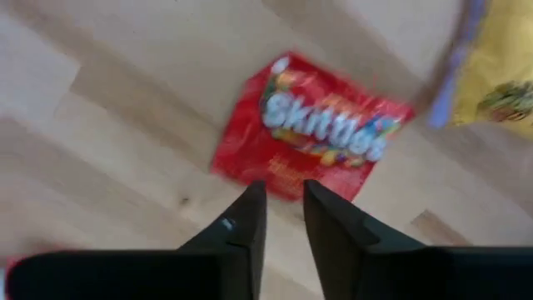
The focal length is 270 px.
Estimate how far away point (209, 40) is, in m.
0.120
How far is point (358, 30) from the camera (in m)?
0.118
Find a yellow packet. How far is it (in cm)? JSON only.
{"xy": [493, 97], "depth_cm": 11.3}
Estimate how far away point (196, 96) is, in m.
0.129
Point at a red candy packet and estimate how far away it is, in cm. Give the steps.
Position in the image: (311, 129)
Edge pixels: (237, 105), (372, 167)
Size in pixels = sqrt((372 - 237)^2 + (167 - 105)^2) = 149 px
Actual size ≈ 7.0 cm
Depth = focal length * actual size / size in pixels = 270 * 7.0 / 149 = 12.7 cm
